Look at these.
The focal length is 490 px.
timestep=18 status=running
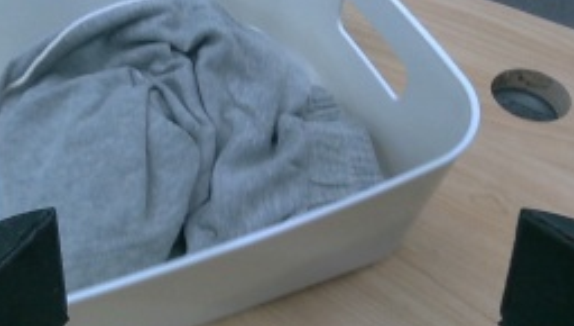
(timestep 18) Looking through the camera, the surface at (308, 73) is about 32.9 cm away.
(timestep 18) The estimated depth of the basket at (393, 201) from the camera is 20.0 cm.
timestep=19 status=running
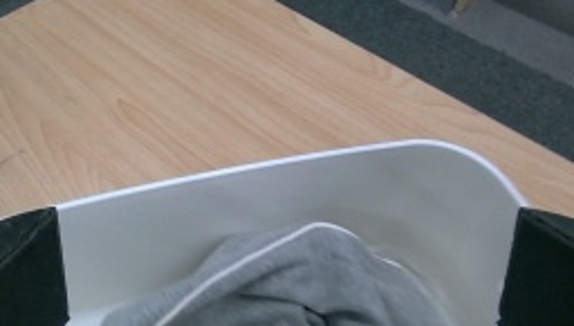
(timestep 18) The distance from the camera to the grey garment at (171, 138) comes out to 25.8 cm.
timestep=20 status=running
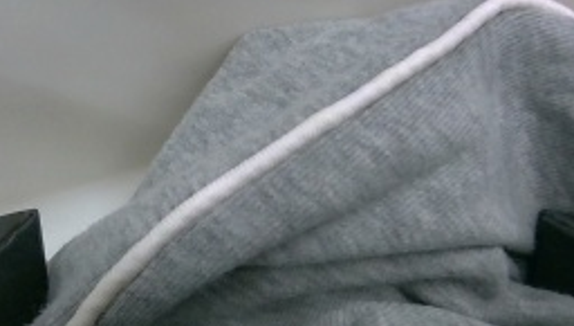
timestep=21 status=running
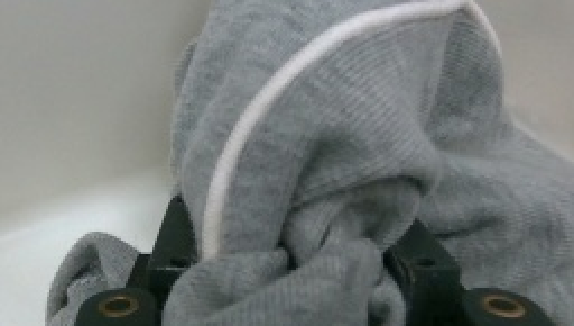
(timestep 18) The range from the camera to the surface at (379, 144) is 28.1 cm.
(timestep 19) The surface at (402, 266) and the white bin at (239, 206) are 11.0 cm apart.
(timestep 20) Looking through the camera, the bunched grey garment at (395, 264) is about 8.3 cm away.
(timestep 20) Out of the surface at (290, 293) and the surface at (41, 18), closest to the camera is the surface at (290, 293).
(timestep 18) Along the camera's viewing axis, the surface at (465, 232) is 27.3 cm out.
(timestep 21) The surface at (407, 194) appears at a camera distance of 8.3 cm.
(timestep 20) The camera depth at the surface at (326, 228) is 8.0 cm.
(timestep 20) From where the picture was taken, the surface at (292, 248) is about 7.8 cm away.
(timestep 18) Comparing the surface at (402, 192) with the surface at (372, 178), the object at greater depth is the surface at (372, 178).
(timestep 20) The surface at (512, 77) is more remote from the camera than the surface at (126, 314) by 2.2 cm.
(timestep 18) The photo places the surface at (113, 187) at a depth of 24.2 cm.
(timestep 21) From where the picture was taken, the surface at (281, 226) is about 7.7 cm away.
